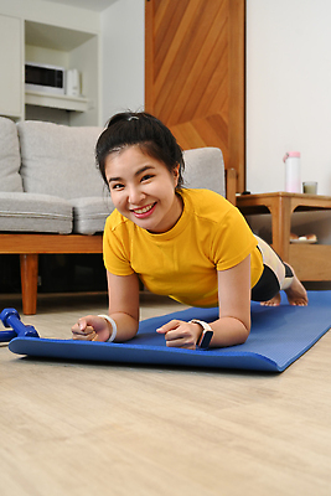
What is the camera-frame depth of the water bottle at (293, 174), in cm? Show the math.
Opposite edges: (291, 151), (293, 192)
True span across the view: about 20.0 cm
Apparent span = sqrt((293 - 291)^2 + (192 - 151)^2) = 41 px
Focal length: about 590 px
Distance = focal length * true span / apparent span = 590 * 20.0 / 41 = 287.8 cm
